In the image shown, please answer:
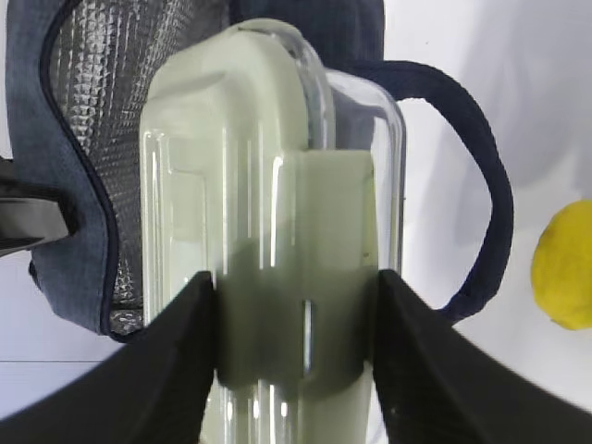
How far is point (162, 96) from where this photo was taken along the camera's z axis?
13.0cm

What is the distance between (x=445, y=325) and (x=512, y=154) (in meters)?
0.270

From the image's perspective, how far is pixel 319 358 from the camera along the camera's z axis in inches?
3.71

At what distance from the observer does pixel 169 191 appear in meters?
0.131

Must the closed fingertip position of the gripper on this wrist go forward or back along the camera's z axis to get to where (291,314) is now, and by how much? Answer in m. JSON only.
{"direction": "back", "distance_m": 0.029}

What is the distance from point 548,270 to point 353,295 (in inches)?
7.39

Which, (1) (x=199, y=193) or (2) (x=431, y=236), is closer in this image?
(1) (x=199, y=193)

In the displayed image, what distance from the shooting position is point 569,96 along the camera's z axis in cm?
29.0

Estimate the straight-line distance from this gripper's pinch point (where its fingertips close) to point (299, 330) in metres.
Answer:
0.029

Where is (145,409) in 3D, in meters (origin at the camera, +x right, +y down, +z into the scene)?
(-0.021, 0.028, 0.063)

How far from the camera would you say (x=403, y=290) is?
102 millimetres

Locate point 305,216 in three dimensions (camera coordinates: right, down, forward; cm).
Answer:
(0.2, 0.2, 8.9)

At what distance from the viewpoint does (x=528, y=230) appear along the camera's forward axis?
302 millimetres

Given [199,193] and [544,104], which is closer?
[199,193]

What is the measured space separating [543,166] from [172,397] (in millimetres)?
294

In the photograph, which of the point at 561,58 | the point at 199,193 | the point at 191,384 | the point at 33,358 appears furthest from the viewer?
the point at 33,358

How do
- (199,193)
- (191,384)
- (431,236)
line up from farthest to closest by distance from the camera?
(431,236) > (199,193) > (191,384)

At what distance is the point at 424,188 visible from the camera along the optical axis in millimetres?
402

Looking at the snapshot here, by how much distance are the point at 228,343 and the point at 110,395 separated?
0.125 feet

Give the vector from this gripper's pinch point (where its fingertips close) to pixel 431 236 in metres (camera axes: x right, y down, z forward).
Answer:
(0.115, 0.001, 0.266)

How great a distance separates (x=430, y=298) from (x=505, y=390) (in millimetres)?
326

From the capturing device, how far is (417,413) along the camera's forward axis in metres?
0.080

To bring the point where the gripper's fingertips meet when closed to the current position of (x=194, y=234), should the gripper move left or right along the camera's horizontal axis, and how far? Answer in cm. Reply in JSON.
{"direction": "left", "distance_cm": 2.6}

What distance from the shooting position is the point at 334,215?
0.090m

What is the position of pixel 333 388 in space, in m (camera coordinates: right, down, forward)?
(0.008, 0.039, 0.098)

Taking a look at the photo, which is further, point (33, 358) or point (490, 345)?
point (33, 358)

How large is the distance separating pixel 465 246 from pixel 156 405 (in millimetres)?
321
